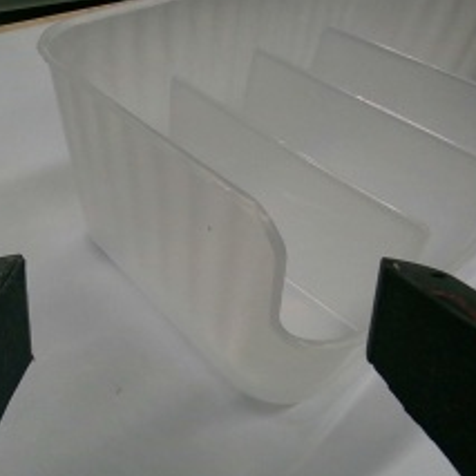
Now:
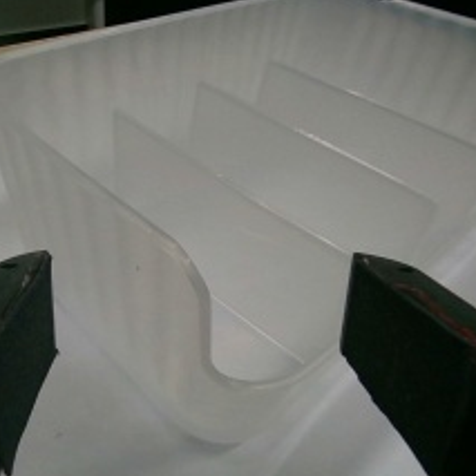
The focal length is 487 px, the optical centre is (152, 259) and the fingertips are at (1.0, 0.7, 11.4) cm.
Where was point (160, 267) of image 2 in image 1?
[235, 226]
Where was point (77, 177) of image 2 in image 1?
[151, 137]
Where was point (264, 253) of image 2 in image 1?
[324, 219]
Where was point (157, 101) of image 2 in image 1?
[213, 68]
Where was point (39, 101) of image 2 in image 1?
[101, 67]
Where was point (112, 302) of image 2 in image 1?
[176, 264]
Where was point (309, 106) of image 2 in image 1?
[366, 72]
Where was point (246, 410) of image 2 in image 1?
[308, 369]
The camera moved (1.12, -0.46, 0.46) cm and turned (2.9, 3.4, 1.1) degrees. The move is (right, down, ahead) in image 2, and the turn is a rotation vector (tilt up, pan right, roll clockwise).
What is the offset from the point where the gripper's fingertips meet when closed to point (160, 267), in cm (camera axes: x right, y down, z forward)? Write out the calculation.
In image 1: (235, 226)
Lens distortion: small
Without the rotation = (235, 226) rotated by (-2.9, -3.4, -1.1) degrees = (205, 250)
Shift in x = 205 - 160 = 45 px
Pixels from centre = 205 - 152 = 53 px
Depth = (focal length * move right - pixels from centre * move ahead) / shift = (487 * 1.12 - 53 * 0.46) / 45 = (545.44 - 24.38) / 45 = 521.06 / 45 = 11.6 cm
Right of the camera = (x - centre x) * depth / focal length = (160 - 152) * 11.6 / 487 = 0.2 cm
Down from the camera = (y - centre y) * depth / focal length = (267 - 259) * 11.6 / 487 = 0.2 cm
From the fingertips = (right, down, depth) - fingertips = (0.2, 0.2, 11.6) - (1.0, 0.7, 11.4) = (-0.8, -0.5, 0.2) cm
Would the fingertips close on that exact spot? yes
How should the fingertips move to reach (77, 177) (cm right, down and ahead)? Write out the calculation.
In image 1: (151, 137)
Lens distortion: small
Without the rotation = (151, 137) rotated by (-2.9, -3.4, -1.1) degrees = (120, 163)
Shift in x = 120 - 77 = 43 px
Pixels from centre = 120 - 152 = -32 px
Depth = (focal length * move right - pixels from centre * move ahead) / shift = (487 * 1.12 - (-32) * 0.46) / 43 = (545.44 - (-14.72)) / 43 = 560.16 / 43 = 13.0 cm
Right of the camera = (x - centre x) * depth / focal length = (77 - 152) * 13.0 / 487 = -2.0 cm
Down from the camera = (y - centre y) * depth / focal length = (177 - 259) * 13.0 / 487 = -2.2 cm
From the fingertips = (right, down, depth) - fingertips = (-2.0, -2.2, 13.0) - (1.0, 0.7, 11.4) = (-3.0, -2.9, 1.6) cm
Would the fingertips close on that exact spot? no
